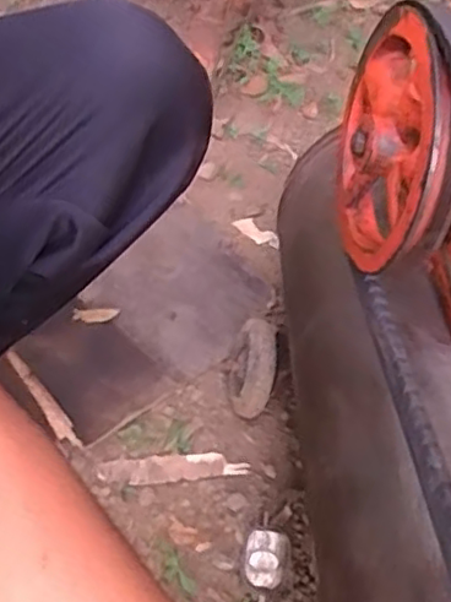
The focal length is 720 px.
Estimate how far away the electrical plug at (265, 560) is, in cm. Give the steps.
Endpoints: (266, 529), (267, 591)
Real size ≈ 5.4 cm
Size in pixels = √((267 - 266)² + (591 - 529)²) = 62 px
Depth = focal length × real size / size in pixels = 720 × 5.4 / 62 = 62.7 cm
